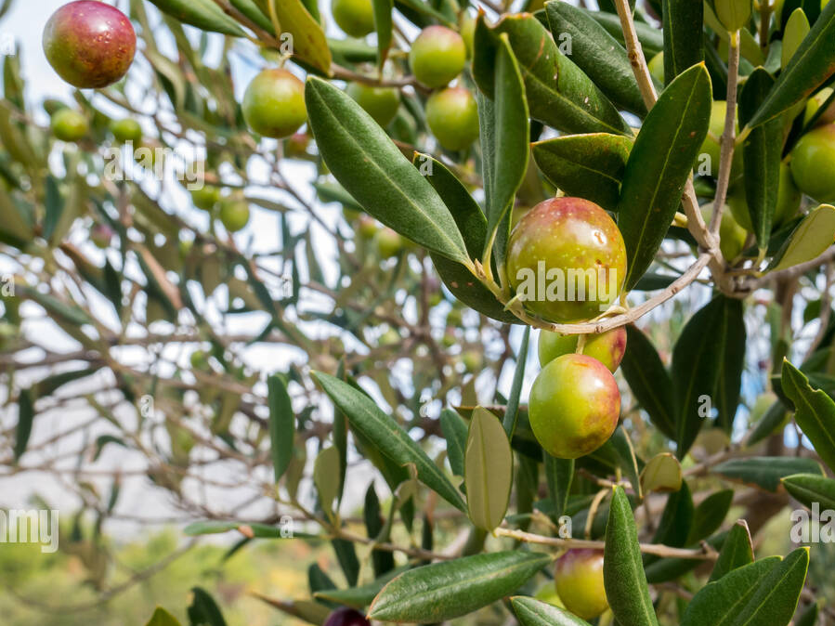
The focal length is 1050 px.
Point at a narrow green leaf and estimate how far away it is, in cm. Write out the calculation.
Position in the image: (661, 167)
Edges: (627, 282), (698, 65)
Span in the image = √((698 - 627)² + (282 - 65)²) = 228 px
Physical span ≈ 3.9 cm
Depth = focal length × physical span / span in the image = 1050 × 3.9 / 228 = 18.0 cm
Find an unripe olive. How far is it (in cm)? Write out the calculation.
Position in the image: (567, 260)
Edges: (559, 197), (573, 321)
Span in the image = √((573 - 559)² + (321 - 197)²) = 125 px
Physical span ≈ 2.0 cm
Depth = focal length × physical span / span in the image = 1050 × 2.0 / 125 = 16.8 cm
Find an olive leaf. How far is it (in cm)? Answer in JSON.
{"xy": [631, 582], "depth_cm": 20.2}
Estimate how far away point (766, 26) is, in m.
0.236
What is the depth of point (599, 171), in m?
0.187
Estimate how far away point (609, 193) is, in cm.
19.2
